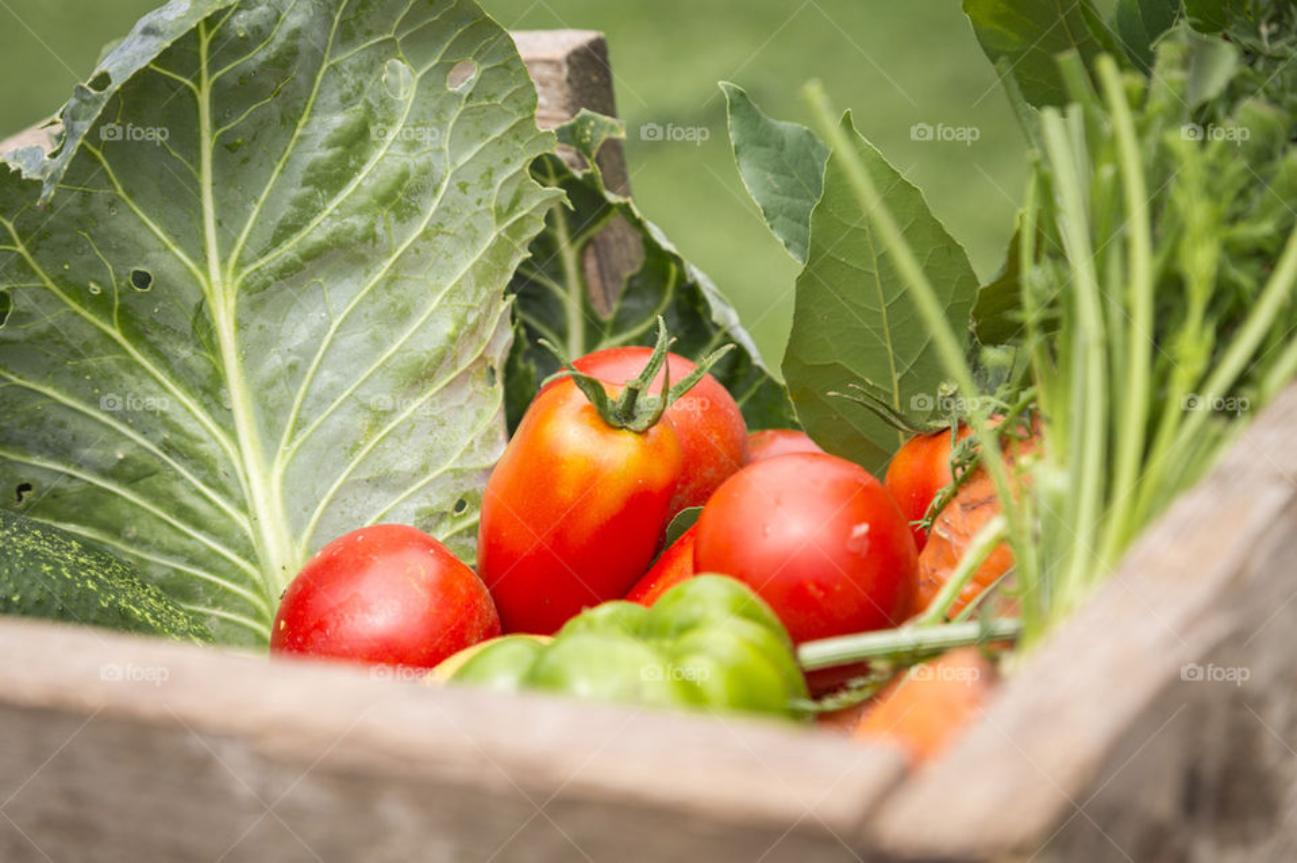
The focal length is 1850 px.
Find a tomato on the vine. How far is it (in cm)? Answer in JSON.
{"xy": [580, 496], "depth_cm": 52.4}
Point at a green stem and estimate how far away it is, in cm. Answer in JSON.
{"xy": [928, 318], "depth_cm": 39.3}
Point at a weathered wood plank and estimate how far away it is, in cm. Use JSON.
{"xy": [558, 103], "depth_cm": 76.3}
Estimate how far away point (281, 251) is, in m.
0.618
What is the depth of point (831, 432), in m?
0.615
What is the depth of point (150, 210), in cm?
59.8
